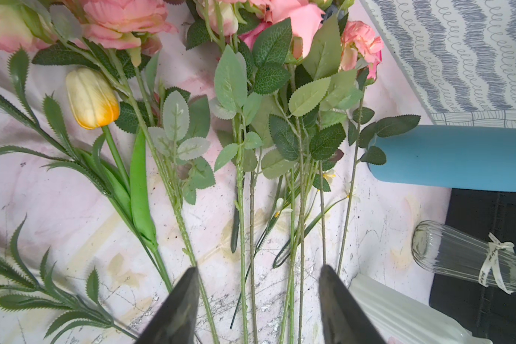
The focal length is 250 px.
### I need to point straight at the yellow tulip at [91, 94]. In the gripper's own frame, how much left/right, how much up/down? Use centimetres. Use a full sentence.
Aligning the claw with the yellow tulip at [91, 94] in the gripper's frame takes 12.6 centimetres left and 3.1 centimetres up.

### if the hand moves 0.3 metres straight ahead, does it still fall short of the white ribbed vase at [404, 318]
No

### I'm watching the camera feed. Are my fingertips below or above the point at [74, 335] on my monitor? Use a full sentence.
The fingertips appear above the point at [74, 335] in the frame.

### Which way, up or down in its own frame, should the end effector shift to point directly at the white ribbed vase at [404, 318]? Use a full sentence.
For pointing at the white ribbed vase at [404, 318], the required vertical shift in the gripper frame is down.

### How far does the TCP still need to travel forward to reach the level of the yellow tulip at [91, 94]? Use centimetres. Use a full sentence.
In the gripper's forward direction, the gap from the tips to the yellow tulip at [91, 94] measures 12.0 centimetres.

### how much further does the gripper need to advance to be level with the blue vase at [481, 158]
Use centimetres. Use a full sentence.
The approach-axis offset between the TCP and the blue vase at [481, 158] is 21.6 centimetres.

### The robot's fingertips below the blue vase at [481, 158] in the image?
Yes.

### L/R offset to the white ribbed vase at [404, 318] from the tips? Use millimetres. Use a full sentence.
The lateral shift required before the jaws line up with the white ribbed vase at [404, 318] is 207 millimetres right.

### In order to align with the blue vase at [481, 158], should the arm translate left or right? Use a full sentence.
Relative to my fingers, the blue vase at [481, 158] is on my right.

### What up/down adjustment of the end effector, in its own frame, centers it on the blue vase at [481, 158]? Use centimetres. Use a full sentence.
The TCP, moving up or down in gripper coordinates to center on the blue vase at [481, 158], needs to go 7.9 centimetres down.

